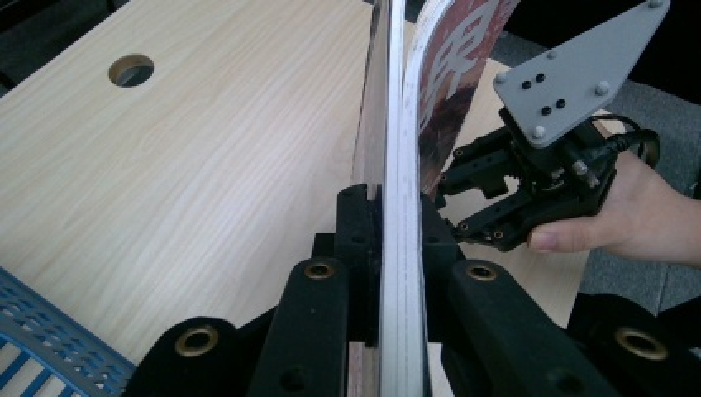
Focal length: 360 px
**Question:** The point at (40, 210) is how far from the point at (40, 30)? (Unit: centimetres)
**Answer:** Approximately 141.8 centimeters

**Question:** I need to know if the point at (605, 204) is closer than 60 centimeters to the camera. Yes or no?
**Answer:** Yes

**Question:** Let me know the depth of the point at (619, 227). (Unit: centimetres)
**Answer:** Approximately 22.0 centimeters

